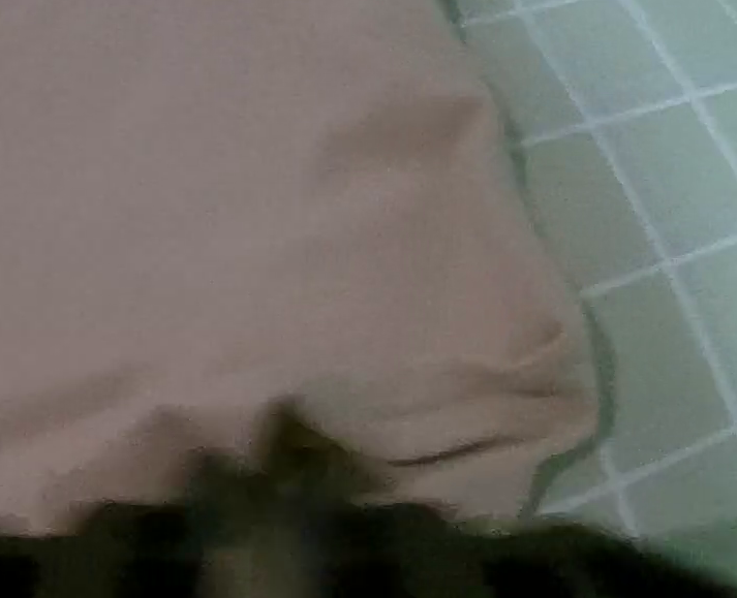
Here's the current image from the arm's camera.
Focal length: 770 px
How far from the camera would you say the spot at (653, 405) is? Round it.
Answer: 17 centimeters
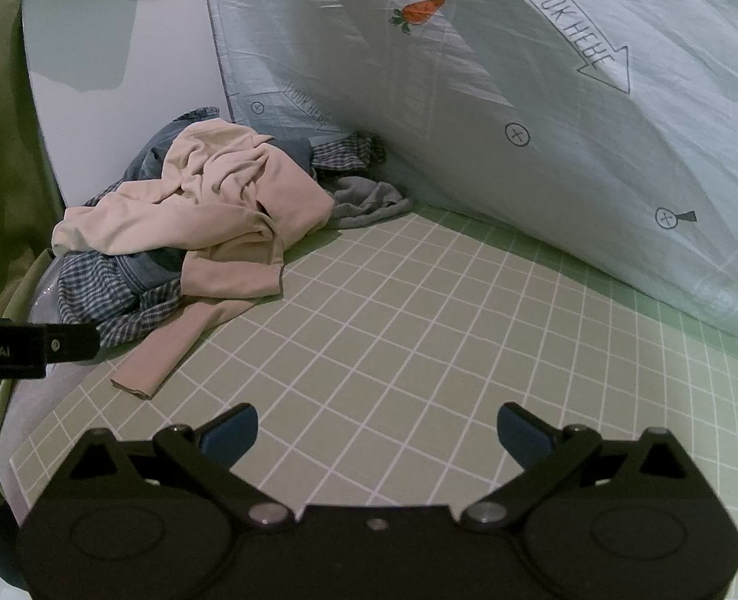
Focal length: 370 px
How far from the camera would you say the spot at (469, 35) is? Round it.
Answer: 30 centimeters
